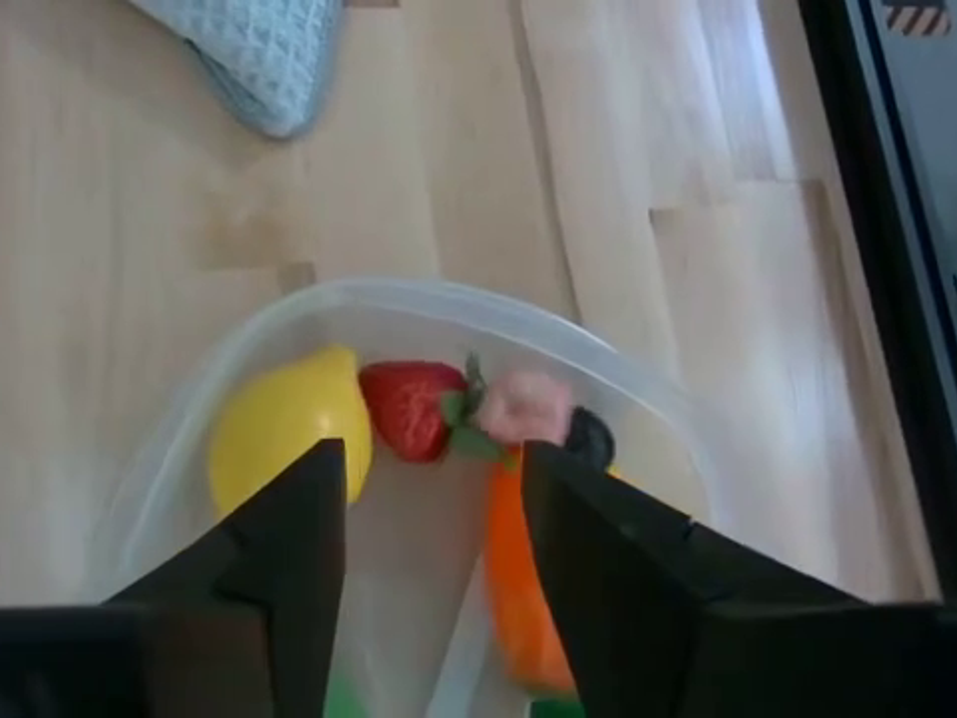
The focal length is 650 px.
Question: Would the yellow lemon at column 278, row 431 be right of centre in a horizontally flipped copy of this image?
A: yes
B: no
Answer: A

Question: Is a leftward move in the image the correct choice for getting from the orange carrot at column 513, row 579 to the tupperware at column 351, row 296?
A: no
B: yes
Answer: B

Question: Suppose the image is rotated 180 degrees. Which of the yellow lemon at column 278, row 431 or the orange carrot at column 513, row 579 would end up nearer the top edge?
A: the orange carrot
B: the yellow lemon
Answer: A

Question: To approach the tupperware at column 351, row 296 from the side away from the orange carrot at column 513, row 579, do I come in from the right or left, in the camera view?
A: left
B: right
Answer: A

